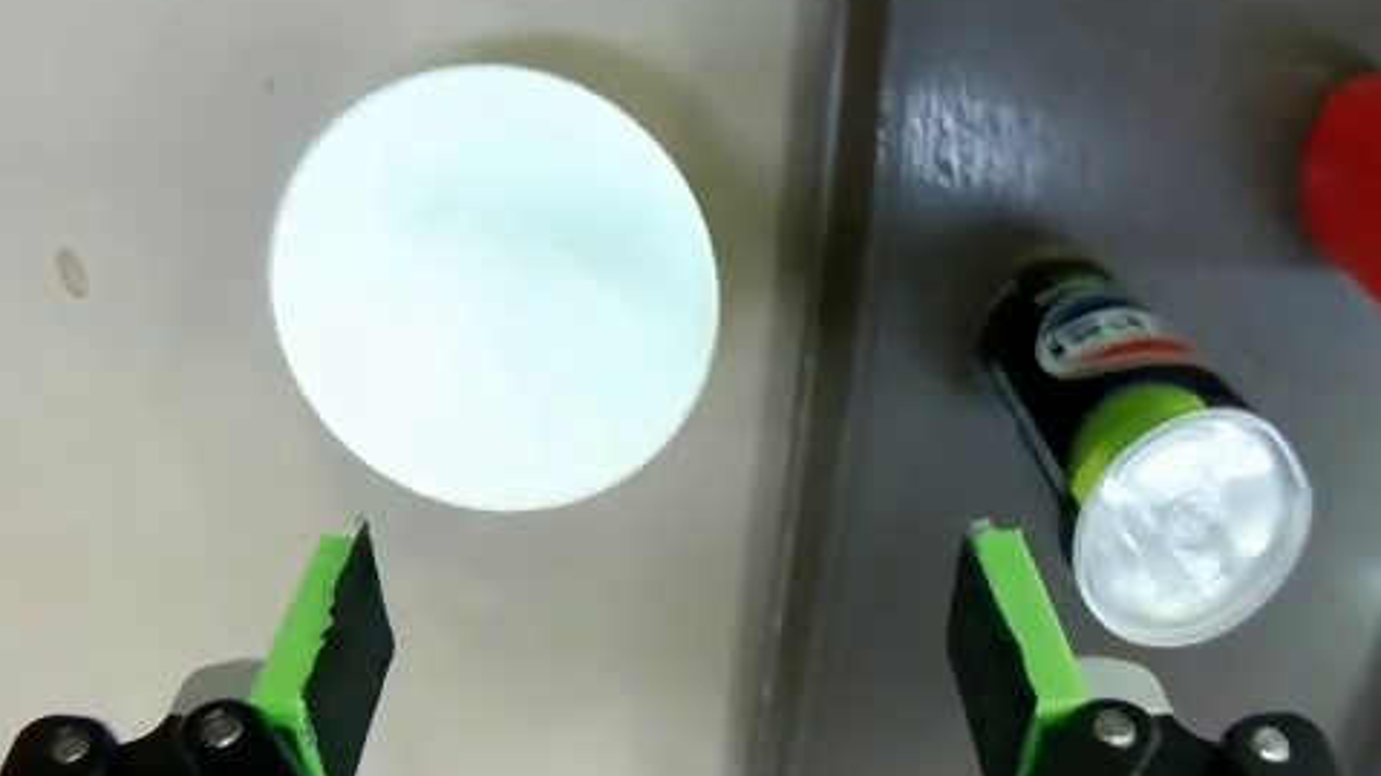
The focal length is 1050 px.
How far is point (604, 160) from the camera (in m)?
0.241
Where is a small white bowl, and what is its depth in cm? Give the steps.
Pixel: (500, 278)
Edges: (272, 288), (716, 288)
Size in pixels = 716 - 272 = 444 px
True size: about 11.1 cm
Depth = focal length * true size / size in pixels = 1050 * 11.1 / 444 = 26.2 cm
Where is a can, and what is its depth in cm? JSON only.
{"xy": [1177, 486], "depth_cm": 17.7}
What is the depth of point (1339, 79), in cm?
26.7
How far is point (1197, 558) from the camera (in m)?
0.181
